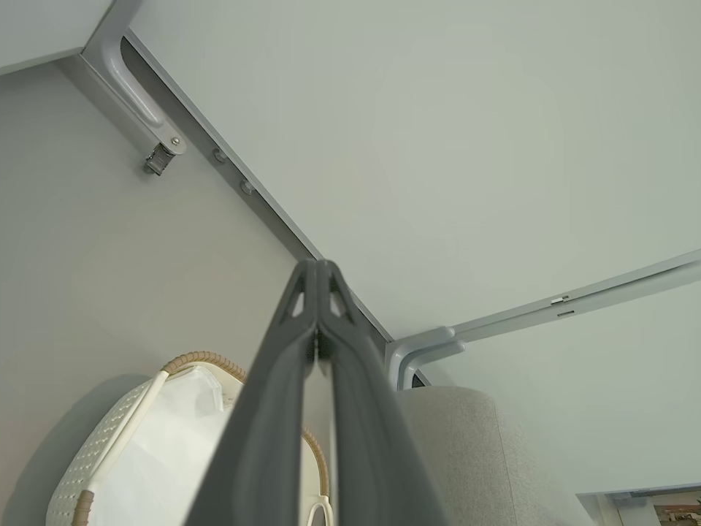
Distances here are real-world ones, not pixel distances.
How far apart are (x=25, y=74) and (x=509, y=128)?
2.506ft

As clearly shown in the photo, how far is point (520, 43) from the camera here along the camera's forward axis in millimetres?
530

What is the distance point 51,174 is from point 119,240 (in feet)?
0.425

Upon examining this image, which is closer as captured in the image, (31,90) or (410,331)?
(31,90)

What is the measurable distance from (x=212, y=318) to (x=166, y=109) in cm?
43.7

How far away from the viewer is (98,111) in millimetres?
544

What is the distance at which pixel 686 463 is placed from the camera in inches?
45.91

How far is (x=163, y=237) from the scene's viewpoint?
1.880ft

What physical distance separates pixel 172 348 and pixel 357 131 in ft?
1.573

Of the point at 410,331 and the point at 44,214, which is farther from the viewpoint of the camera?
the point at 410,331

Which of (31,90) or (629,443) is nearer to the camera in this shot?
(31,90)

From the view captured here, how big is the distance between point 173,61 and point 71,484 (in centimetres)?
64.2

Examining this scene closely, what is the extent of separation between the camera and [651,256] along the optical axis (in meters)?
0.741

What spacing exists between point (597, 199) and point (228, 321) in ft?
2.279

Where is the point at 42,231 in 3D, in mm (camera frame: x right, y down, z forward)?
(-402, -40, 416)

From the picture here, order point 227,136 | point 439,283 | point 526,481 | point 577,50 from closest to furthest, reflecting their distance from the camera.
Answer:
point 577,50
point 526,481
point 227,136
point 439,283

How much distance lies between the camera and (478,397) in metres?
0.697

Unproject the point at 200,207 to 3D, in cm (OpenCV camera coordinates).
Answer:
(-29.1, -11.0, 66.7)

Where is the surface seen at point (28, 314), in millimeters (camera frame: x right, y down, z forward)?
(-381, 63, 376)

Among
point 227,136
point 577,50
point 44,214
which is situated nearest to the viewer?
point 44,214

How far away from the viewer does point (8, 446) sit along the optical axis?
1.057ft

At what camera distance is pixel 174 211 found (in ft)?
2.002

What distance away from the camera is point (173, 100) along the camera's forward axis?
67.4 centimetres
